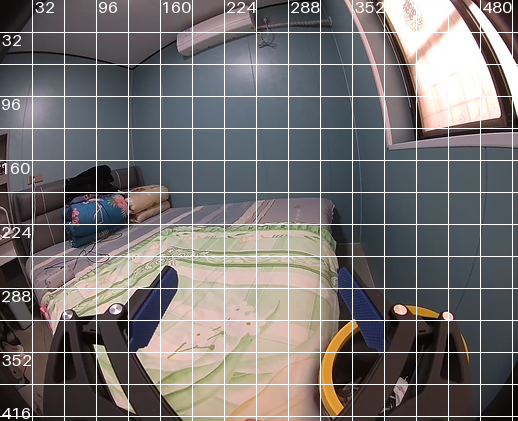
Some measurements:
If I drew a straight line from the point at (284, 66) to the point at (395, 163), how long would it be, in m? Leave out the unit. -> 1.44
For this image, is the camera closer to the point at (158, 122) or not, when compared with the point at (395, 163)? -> no
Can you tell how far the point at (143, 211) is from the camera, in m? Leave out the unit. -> 1.80
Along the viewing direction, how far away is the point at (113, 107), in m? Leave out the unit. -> 1.89
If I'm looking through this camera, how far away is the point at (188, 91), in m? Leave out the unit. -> 1.86
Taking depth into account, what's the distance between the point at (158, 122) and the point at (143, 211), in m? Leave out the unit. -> 1.14
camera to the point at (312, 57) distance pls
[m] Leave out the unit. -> 1.40
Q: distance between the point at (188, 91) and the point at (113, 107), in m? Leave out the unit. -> 1.18
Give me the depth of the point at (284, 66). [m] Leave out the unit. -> 1.51
